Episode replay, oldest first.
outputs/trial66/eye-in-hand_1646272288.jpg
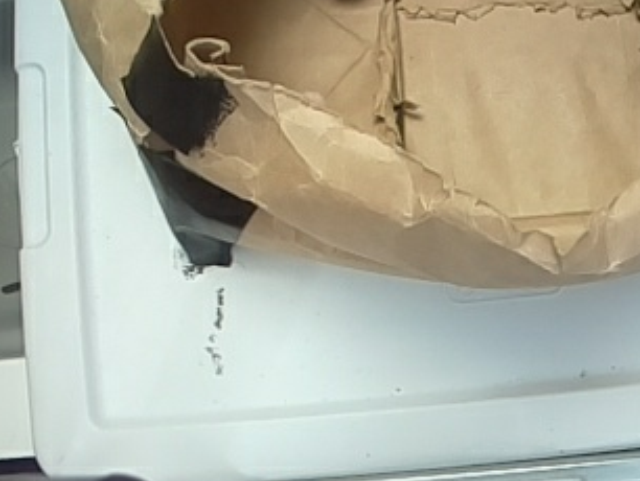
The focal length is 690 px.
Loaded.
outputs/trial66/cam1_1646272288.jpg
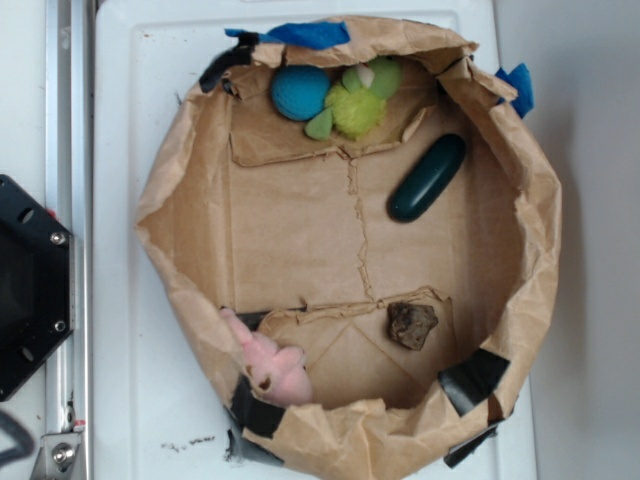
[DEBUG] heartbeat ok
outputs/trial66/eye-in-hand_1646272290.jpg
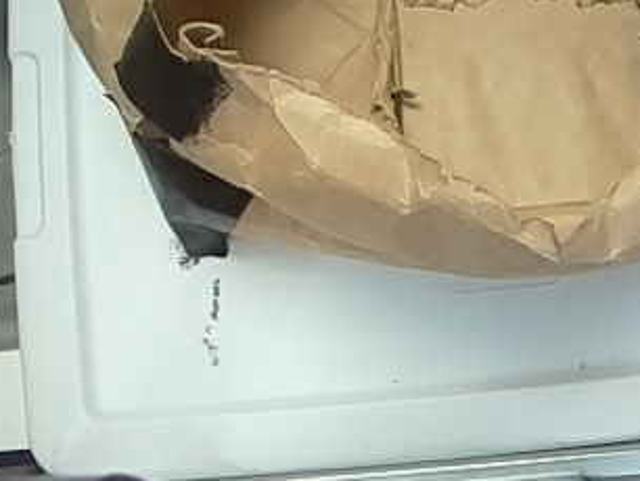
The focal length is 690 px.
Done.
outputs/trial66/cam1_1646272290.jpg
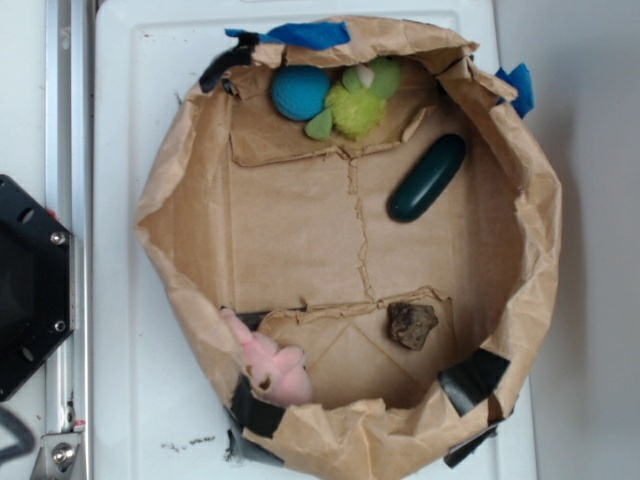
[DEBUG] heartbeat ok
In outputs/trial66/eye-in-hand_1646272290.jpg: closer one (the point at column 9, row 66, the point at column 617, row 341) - The point at column 617, row 341
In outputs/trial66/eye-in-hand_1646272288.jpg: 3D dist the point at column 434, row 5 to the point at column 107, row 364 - 0.205 m
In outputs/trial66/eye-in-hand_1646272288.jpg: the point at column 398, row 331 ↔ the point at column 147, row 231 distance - 0.114 m
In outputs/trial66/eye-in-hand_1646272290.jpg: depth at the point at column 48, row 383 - 0.295 m
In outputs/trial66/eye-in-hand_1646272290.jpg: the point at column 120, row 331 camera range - 0.294 m
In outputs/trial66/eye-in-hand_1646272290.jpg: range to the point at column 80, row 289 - 0.299 m
